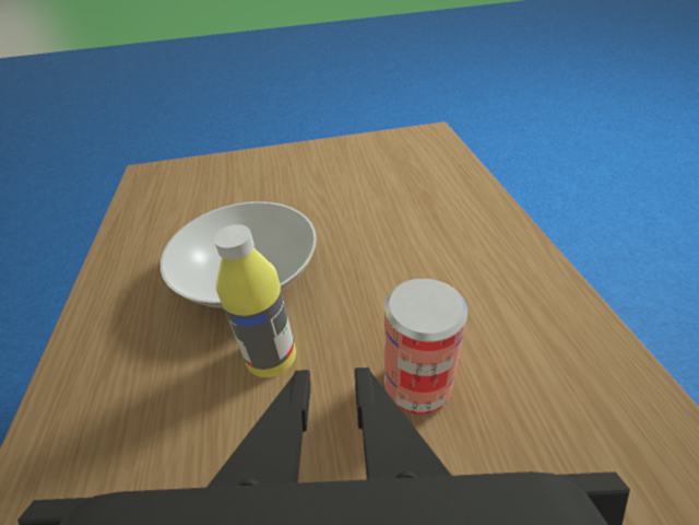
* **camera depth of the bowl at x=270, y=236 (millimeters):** 572
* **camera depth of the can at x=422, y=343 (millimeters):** 306
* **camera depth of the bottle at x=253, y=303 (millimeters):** 349
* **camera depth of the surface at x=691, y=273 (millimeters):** 1328
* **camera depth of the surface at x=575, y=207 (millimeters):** 1630
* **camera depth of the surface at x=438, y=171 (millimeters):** 708
